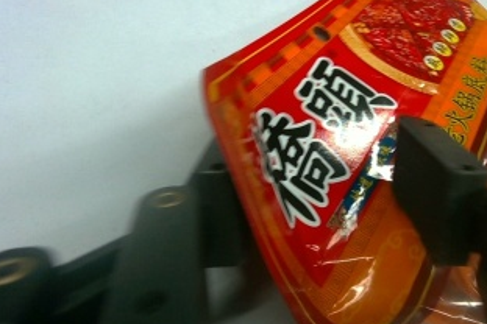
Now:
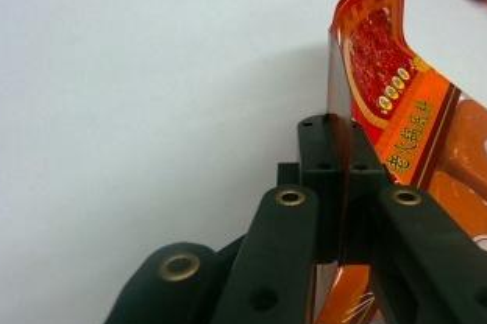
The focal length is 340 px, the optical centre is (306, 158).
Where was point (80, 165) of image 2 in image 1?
[57, 79]
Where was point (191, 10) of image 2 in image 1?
out of view
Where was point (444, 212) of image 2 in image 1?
on the gripper
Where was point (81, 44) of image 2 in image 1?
out of view
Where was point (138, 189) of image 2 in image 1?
[140, 117]
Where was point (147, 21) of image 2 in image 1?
out of view
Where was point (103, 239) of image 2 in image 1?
[91, 184]
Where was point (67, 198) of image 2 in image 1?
[38, 123]
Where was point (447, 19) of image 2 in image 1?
out of view
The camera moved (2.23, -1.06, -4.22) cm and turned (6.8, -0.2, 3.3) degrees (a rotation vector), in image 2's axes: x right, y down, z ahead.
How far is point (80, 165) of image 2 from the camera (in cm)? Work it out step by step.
Match in image 1: (57, 79)
Lens distortion: small
Without the rotation = (57, 79) rotated by (-6.8, 0.2, -3.3) degrees = (60, 135)
Disparity in y = 135 - 165 = -30 px
Pixels from centre = 135 - 158 = -23 px
Depth = (focal length * move down - pixels from centre * move ahead) / disparity = (340 * (-1.06) - (-23) * (-4.22)) / (-30) = (-360.4 - 97.06) / (-30) = -457.46 / (-30) = 15.2 cm
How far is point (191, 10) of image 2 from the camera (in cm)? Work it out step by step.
Match in image 1: out of view, so can't triangulate
Depth by eye ≈ 22.4 cm
